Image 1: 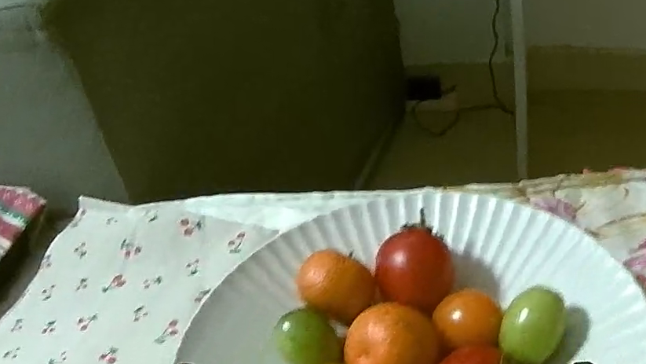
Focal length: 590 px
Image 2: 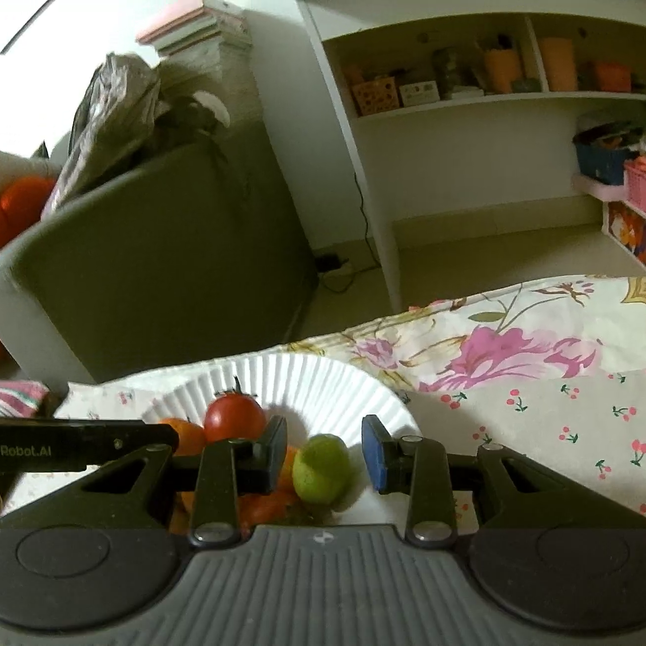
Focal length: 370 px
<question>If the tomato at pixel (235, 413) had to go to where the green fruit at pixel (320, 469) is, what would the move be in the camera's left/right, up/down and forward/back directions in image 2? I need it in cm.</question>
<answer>4.7 to the right, 1.8 down, 3.7 back</answer>
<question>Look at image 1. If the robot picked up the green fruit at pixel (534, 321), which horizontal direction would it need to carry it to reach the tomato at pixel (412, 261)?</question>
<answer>left</answer>
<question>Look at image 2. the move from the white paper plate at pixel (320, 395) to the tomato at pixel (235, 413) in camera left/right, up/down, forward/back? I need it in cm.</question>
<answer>4.7 to the left, 0.8 down, 1.6 back</answer>
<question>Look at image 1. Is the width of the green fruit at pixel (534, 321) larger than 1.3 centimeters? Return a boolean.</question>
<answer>True</answer>
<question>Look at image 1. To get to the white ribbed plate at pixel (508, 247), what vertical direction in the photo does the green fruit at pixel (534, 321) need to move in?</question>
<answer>up</answer>
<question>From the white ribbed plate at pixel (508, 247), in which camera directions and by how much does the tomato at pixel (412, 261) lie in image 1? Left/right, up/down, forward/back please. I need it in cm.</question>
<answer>4.9 to the left, 0.6 down, 2.2 back</answer>
